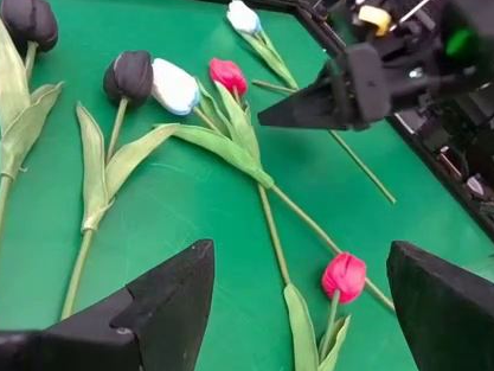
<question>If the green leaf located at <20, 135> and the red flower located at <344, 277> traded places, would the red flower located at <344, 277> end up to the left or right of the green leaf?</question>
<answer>left</answer>
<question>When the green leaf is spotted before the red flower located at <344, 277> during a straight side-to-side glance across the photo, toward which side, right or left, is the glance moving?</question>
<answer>right</answer>
